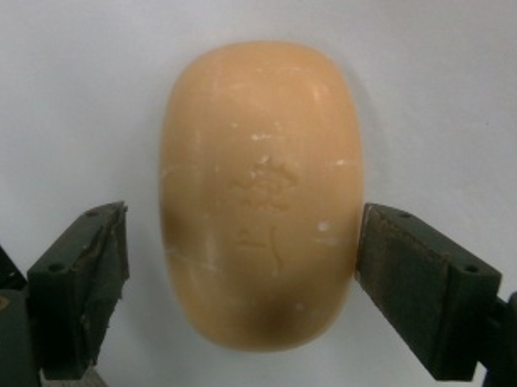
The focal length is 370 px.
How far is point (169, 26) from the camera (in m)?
0.109
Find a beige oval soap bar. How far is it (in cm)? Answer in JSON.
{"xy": [261, 169], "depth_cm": 9.5}
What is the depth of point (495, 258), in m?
0.120
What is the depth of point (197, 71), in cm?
10.1
